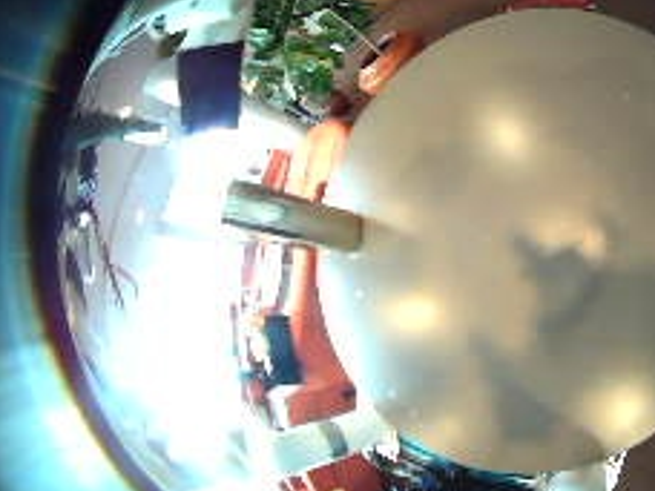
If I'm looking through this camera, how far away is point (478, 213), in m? 0.233m
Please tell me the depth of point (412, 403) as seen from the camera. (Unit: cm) 30.3cm
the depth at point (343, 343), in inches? 19.6in
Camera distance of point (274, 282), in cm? 224.8cm
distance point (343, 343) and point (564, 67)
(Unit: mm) 678mm
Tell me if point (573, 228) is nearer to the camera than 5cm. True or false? false
